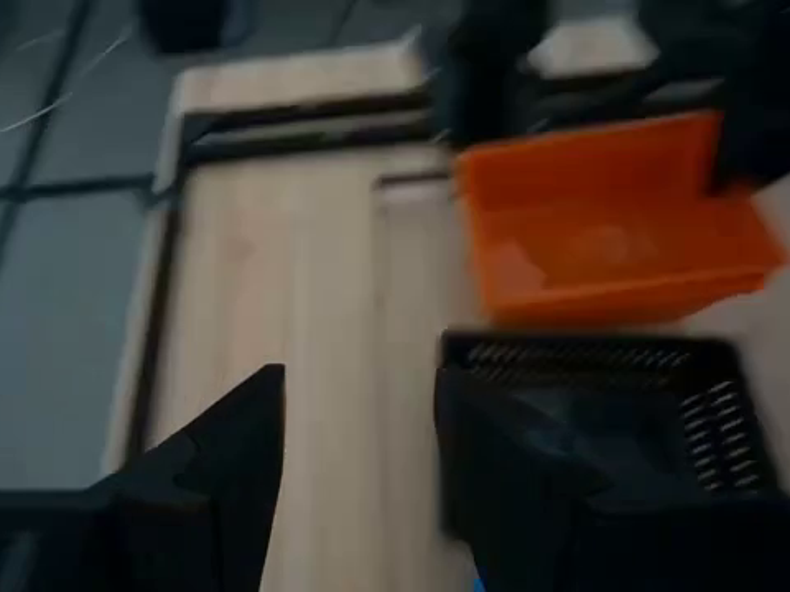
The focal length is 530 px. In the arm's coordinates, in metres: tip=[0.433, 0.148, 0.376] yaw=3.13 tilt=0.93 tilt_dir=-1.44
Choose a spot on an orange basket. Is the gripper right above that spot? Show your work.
Orange basket: at (606, 245)
Going straight down, the gripper lands at: (423, 574)
Gap right in the image ≈ 0.144 m
Gap up in the image ≈ 0.178 m
Image right, in the arm's axes = (cos(yaw), sin(yaw)) = (cos(3.13), sin(3.13)) = (-1.000, 0.012)
Image up, in the arm's axes = (-sin(yaw), cos(yaw)) = (-0.012, -1.000)
Move = gap right × image right + gap up × image up = 0.144 × (-1.000, 0.012) + 0.178 × (-0.012, -1.000) = (-0.146, -0.176) m
New position = tip + move = (0.433, 0.148) + (-0.146, -0.176) = (0.287, -0.028) m
Length of the move = √((-0.146)² + (-0.176)²) = 0.229 m
Lined up (within 0.02 m)? 0.229 ≥ 0.02, so no
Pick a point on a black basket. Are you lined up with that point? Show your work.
Black basket: at (669, 364)
Going straight down, the gripper lands at: (423, 574)
Gap right in the image ≈ 0.150 m
Gap up in the image ≈ 0.086 m
Image right, in the arm's axes = (cos(yaw), sin(yaw)) = (cos(3.13), sin(3.13)) = (-1.000, 0.012)
Image up, in the arm's axes = (-sin(yaw), cos(yaw)) = (-0.012, -1.000)
Move = gap right × image right + gap up × image up = 0.150 × (-1.000, 0.012) + 0.086 × (-0.012, -1.000) = (-0.151, -0.084) m
New position = tip + move = (0.433, 0.148) + (-0.151, -0.084) = (0.282, 0.064) m
Length of the move = √((-0.151)² + (-0.084)²) = 0.173 m
Lined up (within 0.02 m)? 0.173 ≥ 0.02, so no
